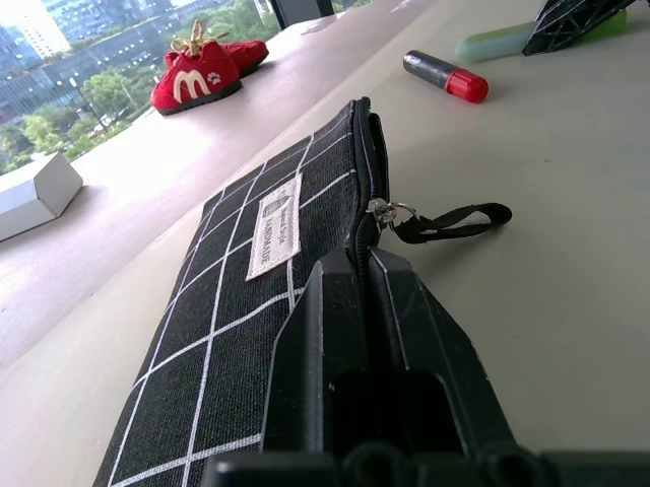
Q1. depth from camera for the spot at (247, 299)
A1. 13.7 cm.

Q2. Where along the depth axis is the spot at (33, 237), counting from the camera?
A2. 38.7 cm.

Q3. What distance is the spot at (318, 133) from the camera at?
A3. 21.0 cm.

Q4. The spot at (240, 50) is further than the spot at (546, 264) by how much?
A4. 45.4 cm.

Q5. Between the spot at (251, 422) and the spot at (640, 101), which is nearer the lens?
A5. The spot at (251, 422).

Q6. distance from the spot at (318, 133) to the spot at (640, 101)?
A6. 16.3 cm.

